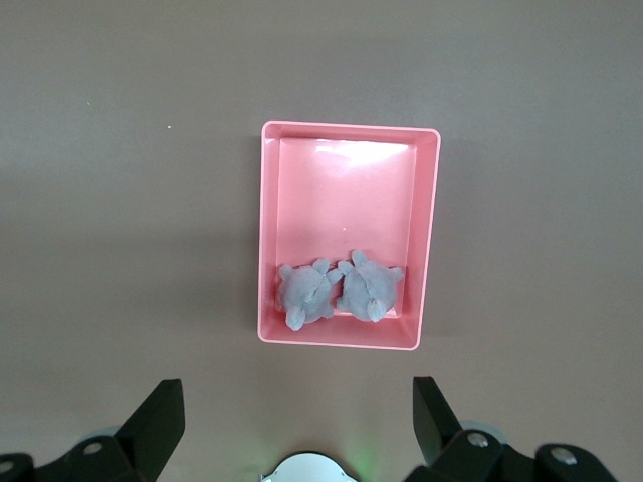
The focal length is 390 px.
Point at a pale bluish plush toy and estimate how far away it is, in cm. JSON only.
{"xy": [369, 296], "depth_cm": 59.1}
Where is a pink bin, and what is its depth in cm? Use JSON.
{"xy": [347, 188], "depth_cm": 63.4}
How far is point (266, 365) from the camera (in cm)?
69.5
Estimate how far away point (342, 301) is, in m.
0.635
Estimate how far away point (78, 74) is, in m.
0.611
